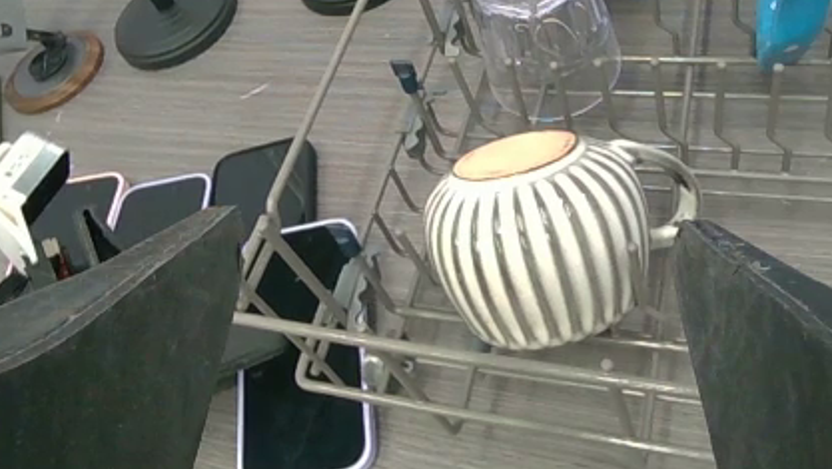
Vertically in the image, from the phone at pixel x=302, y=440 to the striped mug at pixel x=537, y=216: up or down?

up

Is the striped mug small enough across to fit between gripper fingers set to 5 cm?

no

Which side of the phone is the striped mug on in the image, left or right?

right

